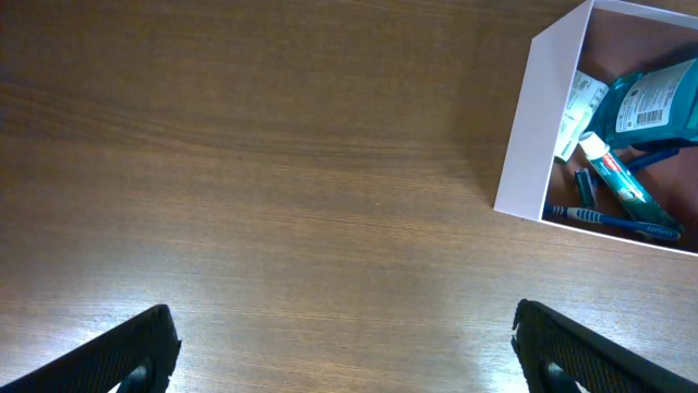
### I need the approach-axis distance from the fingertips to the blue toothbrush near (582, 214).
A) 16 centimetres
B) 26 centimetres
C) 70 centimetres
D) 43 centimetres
B) 26 centimetres

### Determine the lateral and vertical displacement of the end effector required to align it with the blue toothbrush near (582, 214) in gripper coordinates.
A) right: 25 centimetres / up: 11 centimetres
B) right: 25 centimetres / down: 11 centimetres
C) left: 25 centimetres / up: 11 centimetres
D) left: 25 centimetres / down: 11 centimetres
B) right: 25 centimetres / down: 11 centimetres

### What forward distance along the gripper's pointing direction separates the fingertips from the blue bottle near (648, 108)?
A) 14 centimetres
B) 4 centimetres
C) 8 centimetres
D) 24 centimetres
D) 24 centimetres

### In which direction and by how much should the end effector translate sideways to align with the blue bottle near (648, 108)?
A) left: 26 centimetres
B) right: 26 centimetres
B) right: 26 centimetres

